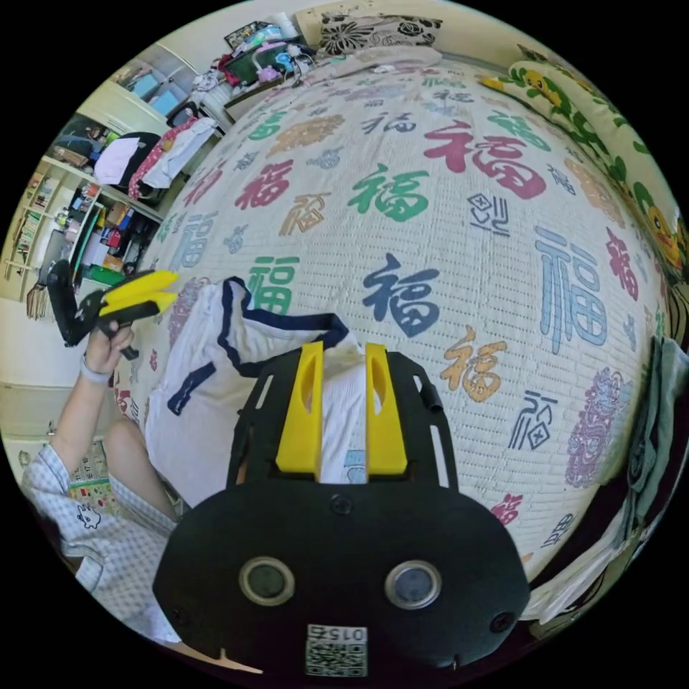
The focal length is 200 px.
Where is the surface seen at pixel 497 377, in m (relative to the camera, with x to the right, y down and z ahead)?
(0.129, 0.024, 0.142)

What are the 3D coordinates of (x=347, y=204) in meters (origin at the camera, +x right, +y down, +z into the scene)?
(0.001, -0.165, 0.194)

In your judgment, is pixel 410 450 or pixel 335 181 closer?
pixel 410 450

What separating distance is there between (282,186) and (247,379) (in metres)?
0.28

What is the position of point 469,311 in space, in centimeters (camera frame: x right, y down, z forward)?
(10.7, -3.3, 15.3)

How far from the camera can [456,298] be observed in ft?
0.51

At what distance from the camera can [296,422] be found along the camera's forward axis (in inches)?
2.82

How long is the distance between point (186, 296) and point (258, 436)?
33.0cm

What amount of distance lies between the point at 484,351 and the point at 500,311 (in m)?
0.04

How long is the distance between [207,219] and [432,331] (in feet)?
1.39

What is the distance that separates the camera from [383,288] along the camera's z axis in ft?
0.57

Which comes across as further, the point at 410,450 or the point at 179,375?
the point at 179,375

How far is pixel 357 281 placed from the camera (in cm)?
18.2

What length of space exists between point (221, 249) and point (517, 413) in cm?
41.6

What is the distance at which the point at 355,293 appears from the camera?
0.596 feet

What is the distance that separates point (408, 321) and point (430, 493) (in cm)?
14.0

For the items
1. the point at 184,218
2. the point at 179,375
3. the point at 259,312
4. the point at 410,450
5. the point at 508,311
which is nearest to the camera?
the point at 410,450

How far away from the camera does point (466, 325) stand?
15.3 centimetres

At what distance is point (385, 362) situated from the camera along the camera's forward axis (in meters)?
0.10

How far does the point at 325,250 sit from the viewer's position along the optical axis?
0.642 feet

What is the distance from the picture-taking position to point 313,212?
0.21m

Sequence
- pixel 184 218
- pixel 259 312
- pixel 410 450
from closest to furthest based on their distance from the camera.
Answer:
pixel 410 450, pixel 259 312, pixel 184 218

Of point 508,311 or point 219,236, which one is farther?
point 219,236
